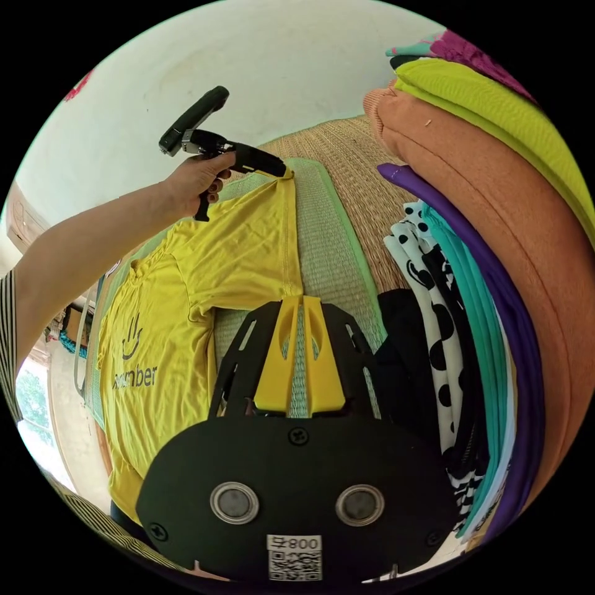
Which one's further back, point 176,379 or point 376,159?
Point 376,159.

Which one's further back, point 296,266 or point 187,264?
Point 187,264.

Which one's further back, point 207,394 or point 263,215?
Point 263,215.

